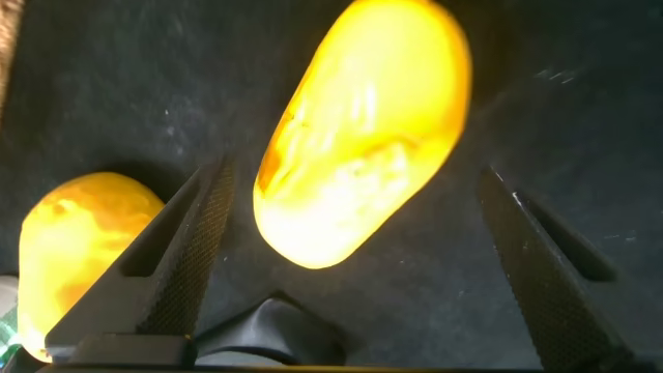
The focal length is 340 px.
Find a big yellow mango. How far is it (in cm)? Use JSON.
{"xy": [367, 134], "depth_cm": 10.2}
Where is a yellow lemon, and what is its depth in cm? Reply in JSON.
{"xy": [84, 223], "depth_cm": 15.1}
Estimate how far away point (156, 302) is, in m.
0.070
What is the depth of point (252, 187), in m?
0.177
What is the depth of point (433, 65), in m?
0.095
